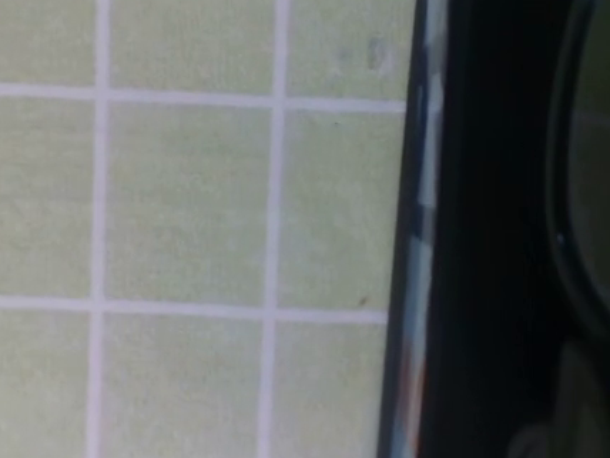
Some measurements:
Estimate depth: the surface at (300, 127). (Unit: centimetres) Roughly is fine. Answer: 20 cm.
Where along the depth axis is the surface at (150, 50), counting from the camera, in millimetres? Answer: 198 mm.
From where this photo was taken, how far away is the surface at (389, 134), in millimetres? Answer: 197 mm.
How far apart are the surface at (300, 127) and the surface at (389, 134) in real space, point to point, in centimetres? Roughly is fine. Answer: 2 cm.
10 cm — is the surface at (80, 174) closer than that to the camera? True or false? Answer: False.
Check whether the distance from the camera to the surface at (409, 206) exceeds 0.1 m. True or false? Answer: True.
